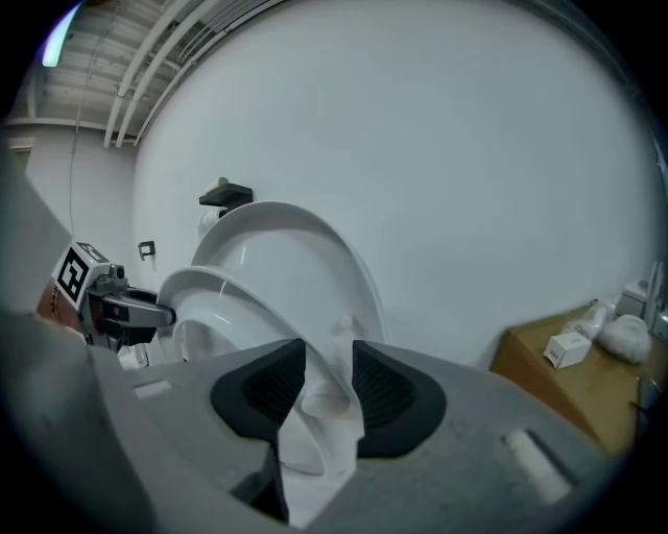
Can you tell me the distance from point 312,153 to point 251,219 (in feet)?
0.890

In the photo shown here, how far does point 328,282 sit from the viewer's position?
0.651 ft

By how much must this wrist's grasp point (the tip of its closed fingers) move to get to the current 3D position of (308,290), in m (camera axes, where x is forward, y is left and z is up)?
(0.100, 0.025, 0.017)

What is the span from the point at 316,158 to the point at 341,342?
414 millimetres

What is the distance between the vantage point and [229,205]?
0.413 metres

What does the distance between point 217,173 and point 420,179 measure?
673mm

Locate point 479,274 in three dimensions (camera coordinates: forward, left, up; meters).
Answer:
(0.285, -0.340, -0.025)

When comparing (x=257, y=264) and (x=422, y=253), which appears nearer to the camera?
(x=257, y=264)

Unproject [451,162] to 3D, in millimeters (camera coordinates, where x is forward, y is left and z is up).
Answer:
(268, -268, 229)

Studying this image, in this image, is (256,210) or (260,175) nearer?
(256,210)

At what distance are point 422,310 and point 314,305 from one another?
28.1 cm

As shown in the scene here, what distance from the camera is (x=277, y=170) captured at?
15.73 inches

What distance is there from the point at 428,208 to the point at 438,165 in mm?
105

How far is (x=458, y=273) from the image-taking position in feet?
0.991

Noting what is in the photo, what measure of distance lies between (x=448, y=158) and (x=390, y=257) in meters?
0.269

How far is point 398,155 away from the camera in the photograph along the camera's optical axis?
0.995ft

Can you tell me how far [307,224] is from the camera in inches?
7.76

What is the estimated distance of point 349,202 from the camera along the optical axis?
1.166ft

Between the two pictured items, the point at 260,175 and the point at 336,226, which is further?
the point at 260,175

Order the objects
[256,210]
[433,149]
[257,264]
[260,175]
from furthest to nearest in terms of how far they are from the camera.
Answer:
1. [260,175]
2. [433,149]
3. [257,264]
4. [256,210]

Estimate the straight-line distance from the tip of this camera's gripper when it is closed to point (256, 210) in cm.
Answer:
19.2

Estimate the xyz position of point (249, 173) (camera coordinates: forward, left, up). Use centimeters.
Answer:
(42.9, 26.1, 28.7)

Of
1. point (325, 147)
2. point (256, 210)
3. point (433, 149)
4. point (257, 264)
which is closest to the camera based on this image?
point (256, 210)

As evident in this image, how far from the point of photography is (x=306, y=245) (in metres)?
0.208

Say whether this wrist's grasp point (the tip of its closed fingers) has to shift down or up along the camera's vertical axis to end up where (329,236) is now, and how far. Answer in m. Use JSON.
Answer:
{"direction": "up", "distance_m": 0.086}

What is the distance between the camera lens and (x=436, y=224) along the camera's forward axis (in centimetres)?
30.3

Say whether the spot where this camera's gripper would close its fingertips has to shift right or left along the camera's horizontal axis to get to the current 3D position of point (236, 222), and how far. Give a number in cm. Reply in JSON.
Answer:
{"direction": "left", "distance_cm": 14.3}
